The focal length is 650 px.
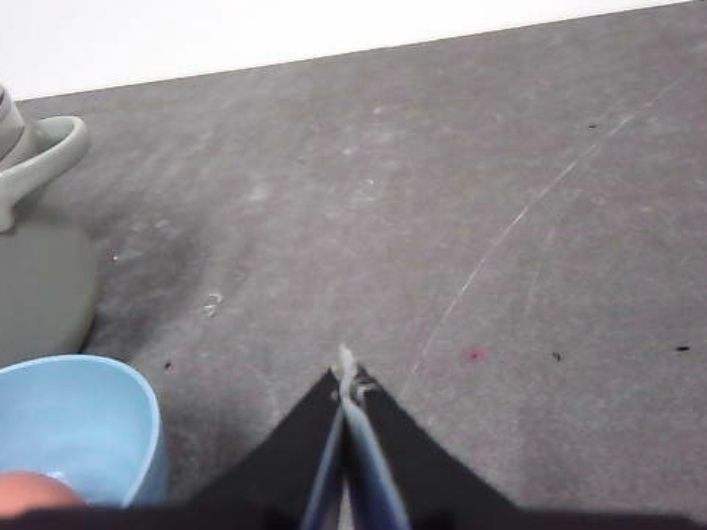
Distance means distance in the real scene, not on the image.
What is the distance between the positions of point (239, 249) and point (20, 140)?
15.6 cm

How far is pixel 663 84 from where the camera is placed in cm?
52.4

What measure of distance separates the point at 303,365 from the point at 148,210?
24.3 centimetres

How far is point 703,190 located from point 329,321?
23.6 centimetres

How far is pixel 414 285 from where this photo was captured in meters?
0.364

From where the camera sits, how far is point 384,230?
0.418m

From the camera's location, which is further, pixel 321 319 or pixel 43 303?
pixel 321 319

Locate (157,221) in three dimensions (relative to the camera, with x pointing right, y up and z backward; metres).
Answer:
(-0.147, 0.032, -0.486)

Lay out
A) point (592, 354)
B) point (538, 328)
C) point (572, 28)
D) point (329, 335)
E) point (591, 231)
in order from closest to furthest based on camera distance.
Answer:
1. point (592, 354)
2. point (538, 328)
3. point (329, 335)
4. point (591, 231)
5. point (572, 28)

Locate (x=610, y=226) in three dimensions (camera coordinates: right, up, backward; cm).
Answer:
(14.8, 2.2, -37.5)

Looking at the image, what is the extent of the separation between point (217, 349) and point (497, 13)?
53.9 cm

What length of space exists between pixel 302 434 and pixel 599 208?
1.112 ft

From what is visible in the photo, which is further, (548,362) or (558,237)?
(558,237)

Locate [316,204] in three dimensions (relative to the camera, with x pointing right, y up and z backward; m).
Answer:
(-0.026, 0.044, -0.465)

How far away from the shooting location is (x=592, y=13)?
2.295 ft

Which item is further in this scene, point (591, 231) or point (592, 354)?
point (591, 231)

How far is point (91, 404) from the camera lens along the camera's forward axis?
27.6 centimetres

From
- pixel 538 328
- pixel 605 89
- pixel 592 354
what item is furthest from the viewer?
pixel 605 89

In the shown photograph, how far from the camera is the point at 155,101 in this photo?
2.421 ft

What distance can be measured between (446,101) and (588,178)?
0.193m

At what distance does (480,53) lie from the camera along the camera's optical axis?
26.45 inches

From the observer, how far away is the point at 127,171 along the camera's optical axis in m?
0.579

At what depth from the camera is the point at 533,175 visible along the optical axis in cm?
44.1
